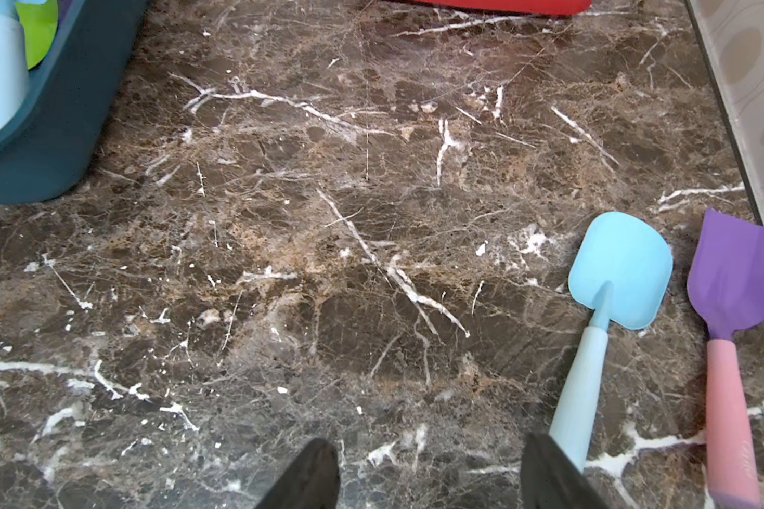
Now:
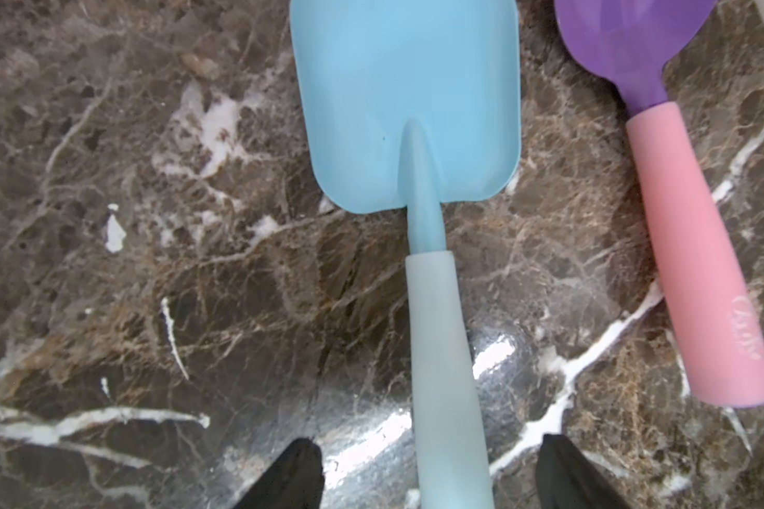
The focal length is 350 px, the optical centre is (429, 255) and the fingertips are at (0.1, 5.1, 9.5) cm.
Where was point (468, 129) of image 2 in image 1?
[634, 297]
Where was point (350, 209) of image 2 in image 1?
[572, 295]
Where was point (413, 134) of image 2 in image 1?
[608, 286]
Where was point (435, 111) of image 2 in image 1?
[621, 284]
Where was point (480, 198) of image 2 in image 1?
[626, 327]
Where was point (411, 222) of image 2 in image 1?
[595, 315]
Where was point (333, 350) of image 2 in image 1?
[532, 345]
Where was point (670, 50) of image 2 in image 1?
[738, 325]
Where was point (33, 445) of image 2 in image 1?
[407, 296]
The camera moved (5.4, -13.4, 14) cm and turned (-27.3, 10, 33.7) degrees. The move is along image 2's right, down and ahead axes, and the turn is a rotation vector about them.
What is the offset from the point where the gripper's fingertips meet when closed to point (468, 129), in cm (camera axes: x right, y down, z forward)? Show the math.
Match in image 1: (634, 297)
Lens distortion: small, but non-square pixels can throw off triangulation
Depth ≈ 11.8 cm
Right of the camera ≈ 1.3 cm
Down from the camera ≈ -4.0 cm
From the fingertips = (right, down, depth) − fingertips = (1.3, -4.0, 11.8) − (0.1, 5.1, 9.5) = (1.2, -9.1, 2.3) cm
Between the fingers? no
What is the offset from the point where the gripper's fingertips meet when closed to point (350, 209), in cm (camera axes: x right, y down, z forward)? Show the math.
Match in image 1: (572, 295)
Lens distortion: small
With the camera's turn undone = (572, 295) rotated by (27.3, -10, -33.7) degrees = (466, 58)
Disparity in y = 58 − 209 = -151 px
Pixels from centre = 58 − 255 = -197 px
Depth = (focal length × move down − pixels from centre × move ahead) / disparity = (350 × (-13.4) − (-197) × 14) / (-151) = (-4690 − (-2758)) / (-151) = -1932 / (-151) = 12.8 cm
Right of the camera = (x − centre x) × depth / focal length = (350 − 429) × 12.8 / 350 = -2.9 cm
Down from the camera = (y − centre y) × depth / focal length = (209 − 255) × 12.8 / 350 = -1.7 cm
From the fingertips = (right, down, depth) − fingertips = (-2.9, -1.7, 12.8) − (0.1, 5.1, 9.5) = (-3.0, -6.8, 3.3) cm
Between the fingers? no
